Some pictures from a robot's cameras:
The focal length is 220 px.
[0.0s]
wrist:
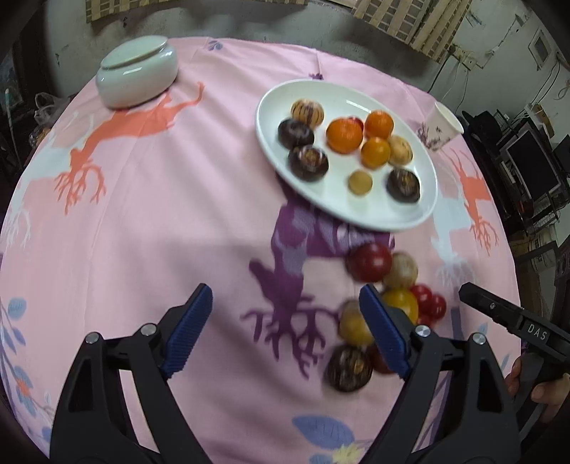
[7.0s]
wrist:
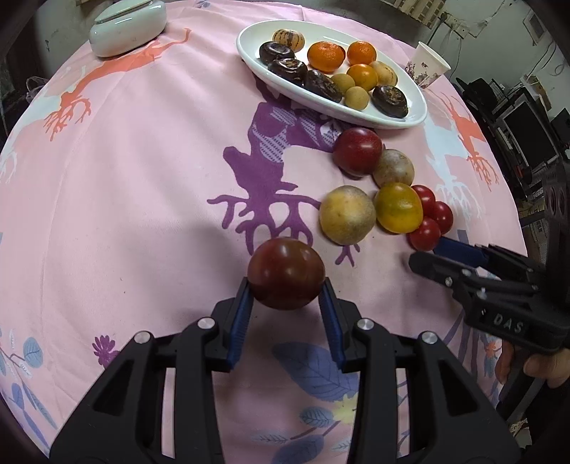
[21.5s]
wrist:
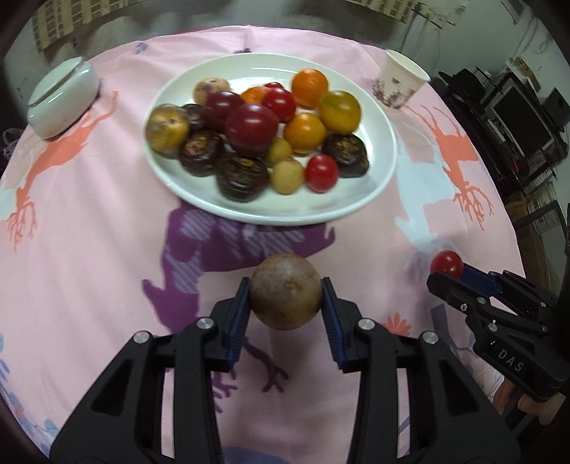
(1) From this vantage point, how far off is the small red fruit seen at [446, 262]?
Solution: roughly 13.4 cm
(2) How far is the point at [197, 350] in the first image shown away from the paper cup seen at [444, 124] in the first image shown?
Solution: roughly 44.4 cm
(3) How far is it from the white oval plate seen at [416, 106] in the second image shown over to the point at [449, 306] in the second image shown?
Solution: roughly 24.7 cm
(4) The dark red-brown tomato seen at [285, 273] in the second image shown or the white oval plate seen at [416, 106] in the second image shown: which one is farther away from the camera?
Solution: the white oval plate
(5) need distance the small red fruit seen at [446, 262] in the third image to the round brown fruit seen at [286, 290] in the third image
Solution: roughly 12.8 cm
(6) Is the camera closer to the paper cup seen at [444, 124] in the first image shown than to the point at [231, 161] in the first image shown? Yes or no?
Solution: no
